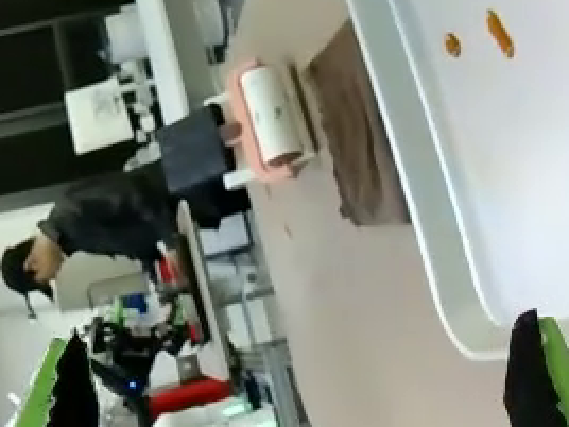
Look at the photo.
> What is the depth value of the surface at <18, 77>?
647cm
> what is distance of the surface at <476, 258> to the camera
51cm
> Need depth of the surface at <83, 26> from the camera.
647cm
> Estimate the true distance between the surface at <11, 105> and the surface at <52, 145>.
52cm
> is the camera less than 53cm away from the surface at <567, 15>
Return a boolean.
True
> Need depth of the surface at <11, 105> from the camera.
651cm
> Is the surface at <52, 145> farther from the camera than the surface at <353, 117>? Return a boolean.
True
